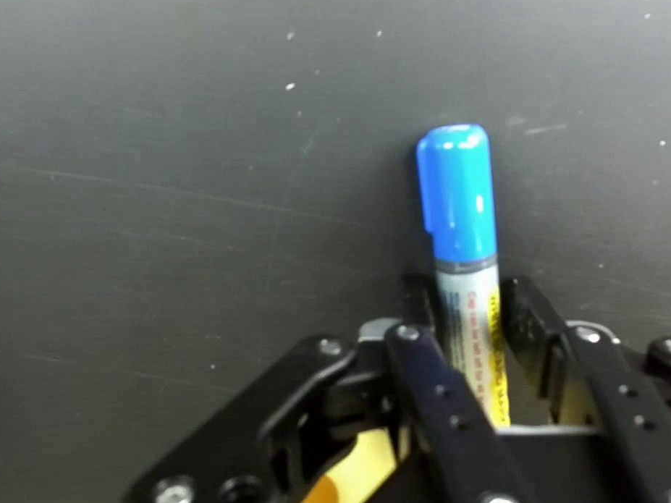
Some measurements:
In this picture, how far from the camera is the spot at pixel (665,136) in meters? 0.148 meters.
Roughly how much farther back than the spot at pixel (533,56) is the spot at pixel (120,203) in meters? 0.022 meters.
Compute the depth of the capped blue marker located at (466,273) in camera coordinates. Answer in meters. 0.150 meters.
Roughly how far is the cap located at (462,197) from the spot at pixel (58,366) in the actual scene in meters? 0.145 meters.
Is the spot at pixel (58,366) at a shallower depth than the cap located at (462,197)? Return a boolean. False
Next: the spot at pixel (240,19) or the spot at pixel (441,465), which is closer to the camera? The spot at pixel (441,465).
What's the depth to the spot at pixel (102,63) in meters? 0.152 meters.
